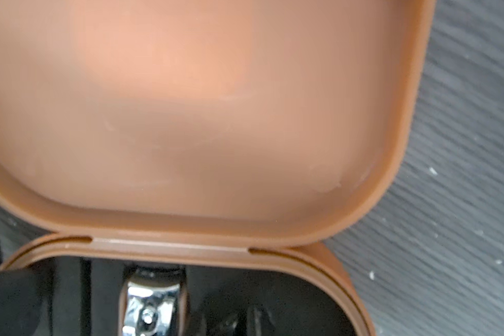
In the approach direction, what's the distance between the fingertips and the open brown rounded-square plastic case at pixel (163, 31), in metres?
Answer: 0.013
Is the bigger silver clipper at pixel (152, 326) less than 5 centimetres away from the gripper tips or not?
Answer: yes
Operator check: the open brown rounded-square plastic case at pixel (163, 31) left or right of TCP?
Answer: left
